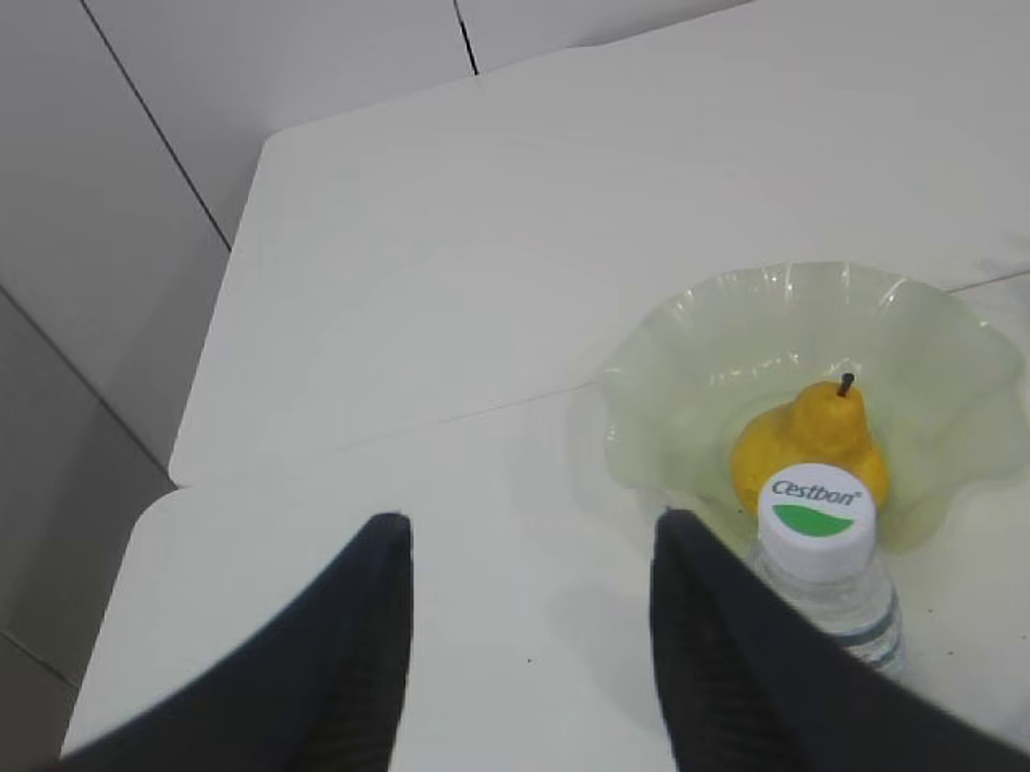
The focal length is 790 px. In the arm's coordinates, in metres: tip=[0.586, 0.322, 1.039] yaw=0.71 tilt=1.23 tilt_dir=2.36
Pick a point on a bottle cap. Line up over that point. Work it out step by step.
Bottle cap: pixel (816, 510)
Where the gripper would land: below the image
Error right in the image ≈ 0.065 m
Error up in the image ≈ 0.074 m
Image right, in the arm's axes = (cos(yaw), sin(yaw)) = (cos(0.71), sin(0.71)) = (0.758, 0.652)
Image up, in the arm's axes = (-sin(yaw), cos(yaw)) = (-0.652, 0.758)
Move = error right * image right + error up * image up = 0.065 * (0.758, 0.652) + 0.074 * (-0.652, 0.758) = (0.001, 0.098) m
Goal = tip + move = (0.586, 0.322) + (0.001, 0.098) = (0.587, 0.420) m
Distance to move = sqrt(0.001^2 + 0.098^2) = 0.098 m
Lined up before moving (within 0.02 m)? 0.098 >= 0.02, so no
